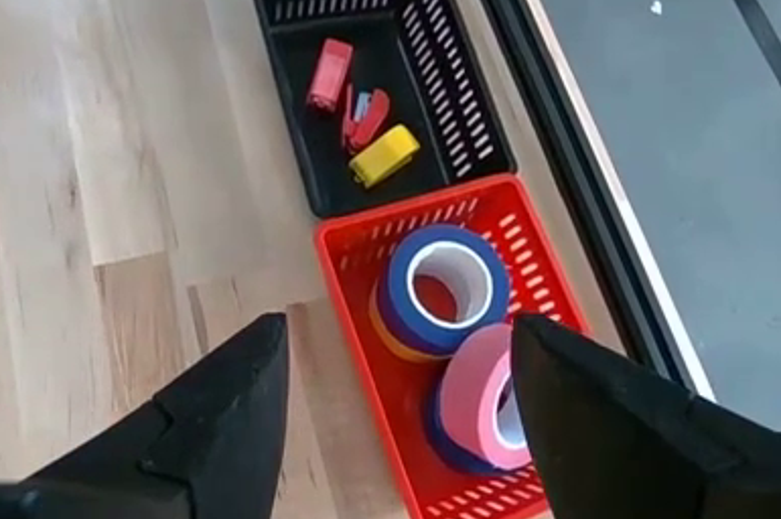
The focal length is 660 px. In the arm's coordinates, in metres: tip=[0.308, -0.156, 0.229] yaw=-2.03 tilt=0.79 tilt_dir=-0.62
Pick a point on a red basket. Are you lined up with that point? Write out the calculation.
Red basket: pixel (500, 509)
Going straight down, the gripper lands at: (287, 454)
Offset right in the picture ≈ 0.092 m
Offset up in the picture ≈ -0.025 m
Picture right, in the arm's axes = (cos(yaw), sin(yaw)) = (cos(-2.03), sin(-2.03)) = (-0.443, -0.896)
Picture up, in the arm's axes = (-sin(yaw), cos(yaw)) = (0.896, -0.443)
Move = offset right * picture right + offset up * picture up = 0.092 * (-0.443, -0.896) + (-0.025) * (0.896, -0.443) = (-0.063, -0.071) m
Target = tip + move = (0.308, -0.156) + (-0.063, -0.071) = (0.245, -0.227) m
Distance to move = sqrt((-0.063)^2 + (-0.071)^2) = 0.095 m
Lined up (within 0.02 m)? 0.095 >= 0.02, so no
